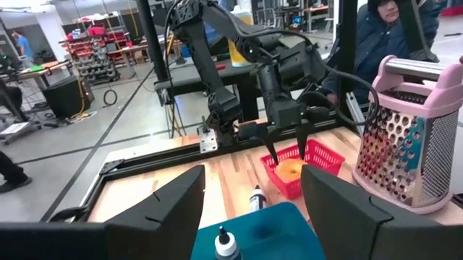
end effector advance needed to reach the doughnut at (290, 166):
14.6 in.
end effector advance needed to reach the bottle at (227, 248):
5.5 in.
end effector aim correction toward the bottle at (227, 248):
0.7 in to the left, then 7.6 in down.
the doughnut at (290, 166) left or right of hand:
Right.
